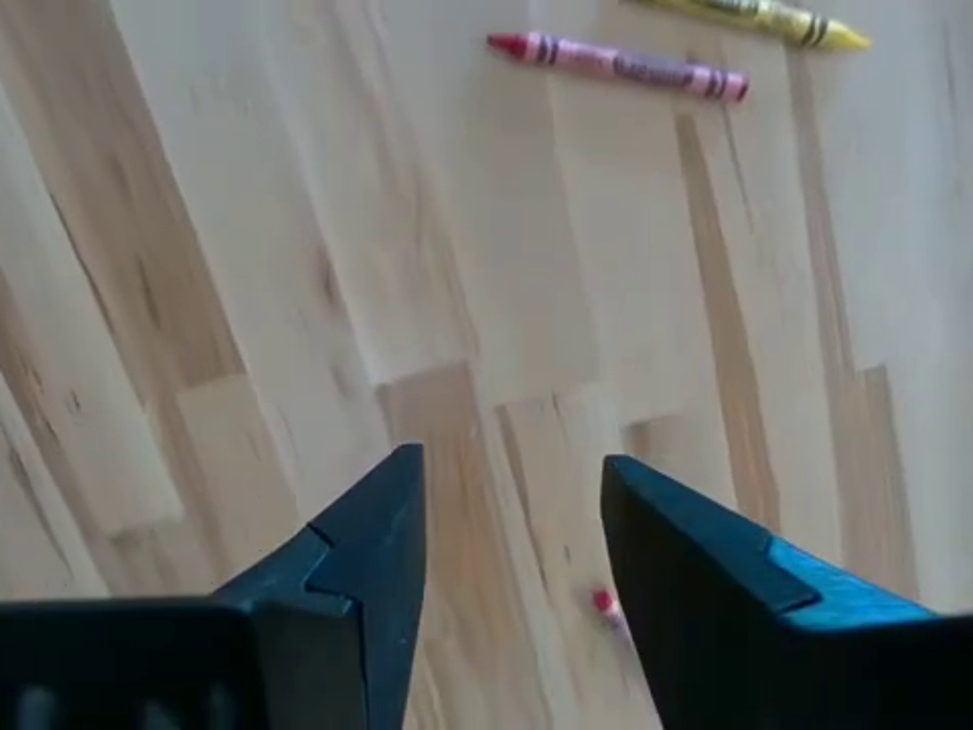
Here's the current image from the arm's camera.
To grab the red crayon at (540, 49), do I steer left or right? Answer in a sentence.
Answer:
To bring the tool in line with the red crayon at (540, 49), nudge it right.
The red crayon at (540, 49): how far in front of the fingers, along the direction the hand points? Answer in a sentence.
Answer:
Along the tool axis, the red crayon at (540, 49) sits beyond the tool tip by 6.2 in.
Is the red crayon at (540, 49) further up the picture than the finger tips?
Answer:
Yes.
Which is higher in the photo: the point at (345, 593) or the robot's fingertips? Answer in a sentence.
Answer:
In the photo, the robot's fingertips appear higher than the point at (345, 593).
